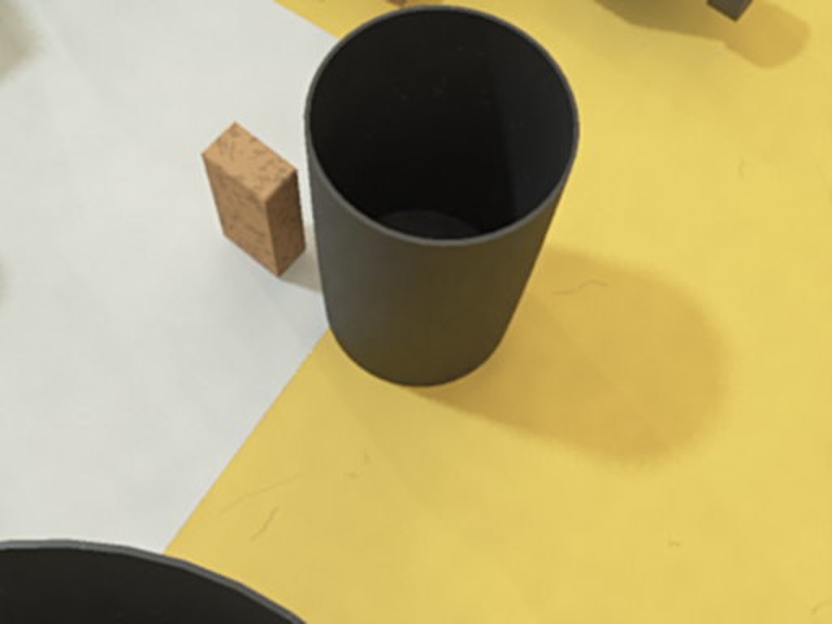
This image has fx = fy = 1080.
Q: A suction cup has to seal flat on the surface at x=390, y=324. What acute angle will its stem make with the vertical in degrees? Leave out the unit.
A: 89
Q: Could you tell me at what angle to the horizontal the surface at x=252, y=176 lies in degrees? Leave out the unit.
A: 1
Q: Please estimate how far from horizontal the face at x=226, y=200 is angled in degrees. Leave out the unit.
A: 90
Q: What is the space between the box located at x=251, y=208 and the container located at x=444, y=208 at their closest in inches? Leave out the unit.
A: 0.4
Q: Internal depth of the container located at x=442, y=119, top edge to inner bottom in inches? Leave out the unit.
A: 4.7
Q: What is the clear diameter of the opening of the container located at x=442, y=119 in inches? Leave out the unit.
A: 2.7
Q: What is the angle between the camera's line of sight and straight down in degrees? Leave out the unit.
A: 21
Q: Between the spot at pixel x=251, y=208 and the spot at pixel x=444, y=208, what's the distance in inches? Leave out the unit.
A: 3.1
